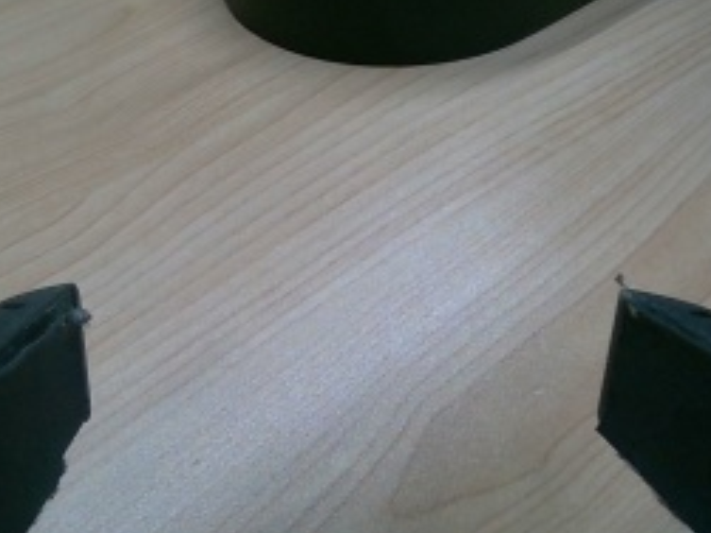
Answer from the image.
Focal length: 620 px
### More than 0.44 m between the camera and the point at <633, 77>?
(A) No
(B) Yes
(A)

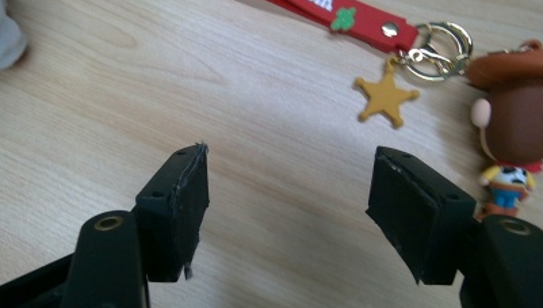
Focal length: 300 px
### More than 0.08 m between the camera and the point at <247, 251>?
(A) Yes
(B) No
(A)

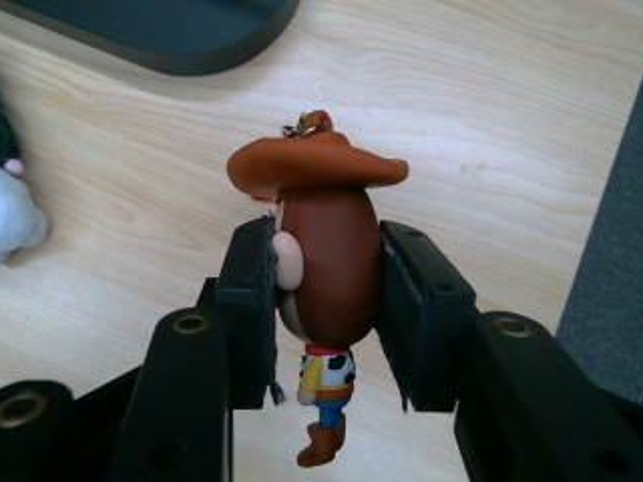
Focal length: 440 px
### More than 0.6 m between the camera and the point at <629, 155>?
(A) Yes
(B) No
(A)

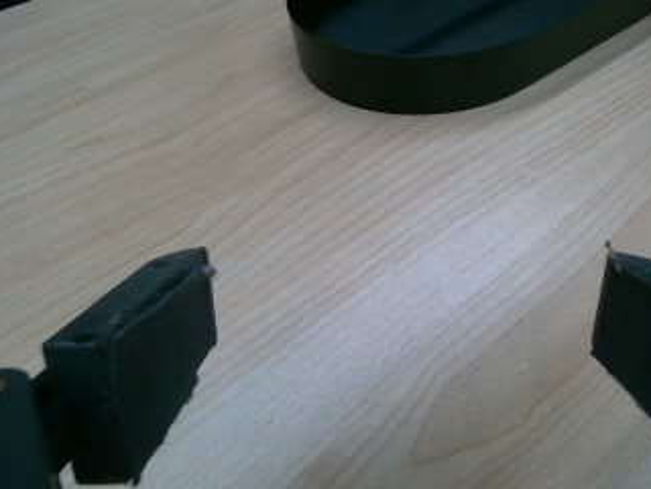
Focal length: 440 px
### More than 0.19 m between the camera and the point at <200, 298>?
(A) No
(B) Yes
(A)

